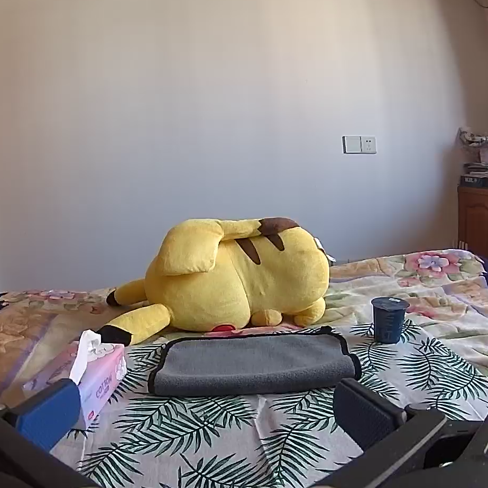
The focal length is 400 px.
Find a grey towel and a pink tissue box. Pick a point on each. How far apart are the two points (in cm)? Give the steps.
Grey towel: at (254, 364), depth ≈ 59.1 cm
Pink tissue box: at (95, 375), depth ≈ 49.4 cm
Difference in the image plane ≈ 21.7 cm
Depth difference = 59.1 - 49.4 = 9.7 cm
Straight-line distance = √(difference in the image plane² + depth difference²) = √(21.7² + 9.7²) = 23.8 cm
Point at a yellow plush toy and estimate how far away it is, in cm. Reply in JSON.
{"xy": [238, 279], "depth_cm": 79.7}
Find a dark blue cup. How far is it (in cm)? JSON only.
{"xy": [388, 319], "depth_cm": 62.0}
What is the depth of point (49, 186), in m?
1.749
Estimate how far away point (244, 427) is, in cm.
45.4
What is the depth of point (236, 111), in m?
1.672
